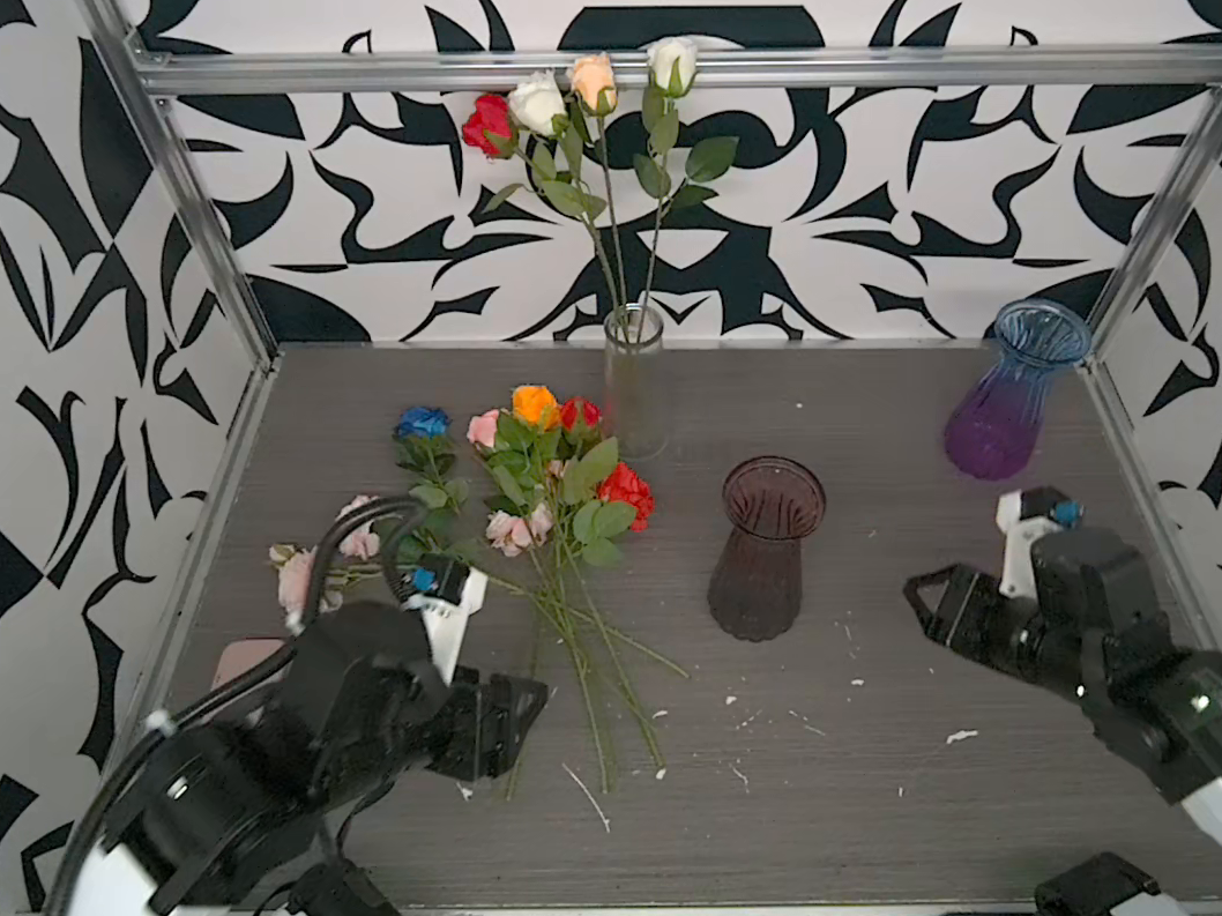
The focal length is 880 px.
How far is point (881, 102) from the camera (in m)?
1.017
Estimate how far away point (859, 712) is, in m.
0.919
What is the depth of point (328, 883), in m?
0.673
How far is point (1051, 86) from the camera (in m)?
1.002
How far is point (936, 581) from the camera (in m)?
0.723
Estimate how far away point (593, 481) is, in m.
1.039
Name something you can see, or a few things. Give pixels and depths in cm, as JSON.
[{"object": "peach rose stem", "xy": [594, 80], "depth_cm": 88.5}, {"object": "blue purple glass vase", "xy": [996, 427], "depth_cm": 105.0}]
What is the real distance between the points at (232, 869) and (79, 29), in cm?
86.9
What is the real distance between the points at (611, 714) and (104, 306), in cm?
68.4
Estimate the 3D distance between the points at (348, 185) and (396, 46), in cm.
19.2
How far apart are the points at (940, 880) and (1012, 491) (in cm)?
37.6
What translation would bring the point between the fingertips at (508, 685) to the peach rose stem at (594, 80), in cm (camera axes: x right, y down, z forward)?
5.7, -55.8, 19.0
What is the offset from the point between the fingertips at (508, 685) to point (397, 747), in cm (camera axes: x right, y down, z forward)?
-4.8, -0.2, -14.4
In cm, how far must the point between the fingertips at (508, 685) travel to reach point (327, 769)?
20.5
